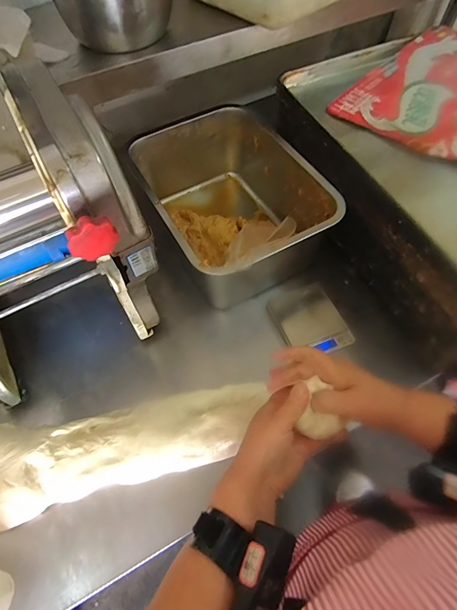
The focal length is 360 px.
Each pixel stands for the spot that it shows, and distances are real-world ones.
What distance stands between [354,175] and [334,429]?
0.38m

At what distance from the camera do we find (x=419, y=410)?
1.151 ft

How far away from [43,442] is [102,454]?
0.08 m

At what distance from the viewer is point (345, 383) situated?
0.38 meters

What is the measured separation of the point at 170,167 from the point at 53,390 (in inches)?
18.58

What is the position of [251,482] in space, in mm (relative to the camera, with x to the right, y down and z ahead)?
(22, 169, 343)

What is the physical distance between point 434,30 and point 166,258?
713 mm

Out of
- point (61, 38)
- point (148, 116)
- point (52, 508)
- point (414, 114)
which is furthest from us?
point (148, 116)

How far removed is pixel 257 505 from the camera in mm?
337

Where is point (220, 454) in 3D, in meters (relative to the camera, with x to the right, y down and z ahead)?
(-0.012, 0.202, 0.484)

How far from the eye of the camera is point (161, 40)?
0.55 meters

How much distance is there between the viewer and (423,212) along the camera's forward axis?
57.4 cm

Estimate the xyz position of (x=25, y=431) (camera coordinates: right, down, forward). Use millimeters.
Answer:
(-286, 177, 492)

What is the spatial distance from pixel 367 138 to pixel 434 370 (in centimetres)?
39.7

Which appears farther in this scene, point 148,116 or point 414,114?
point 148,116

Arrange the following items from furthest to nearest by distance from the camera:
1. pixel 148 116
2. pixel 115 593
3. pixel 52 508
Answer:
pixel 115 593, pixel 148 116, pixel 52 508

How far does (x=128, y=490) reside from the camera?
503 millimetres

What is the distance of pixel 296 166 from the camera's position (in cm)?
61.9

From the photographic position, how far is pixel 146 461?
471mm

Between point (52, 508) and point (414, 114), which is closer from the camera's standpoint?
point (52, 508)

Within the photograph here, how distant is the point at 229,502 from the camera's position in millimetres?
336

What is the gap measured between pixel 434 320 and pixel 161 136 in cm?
55.9
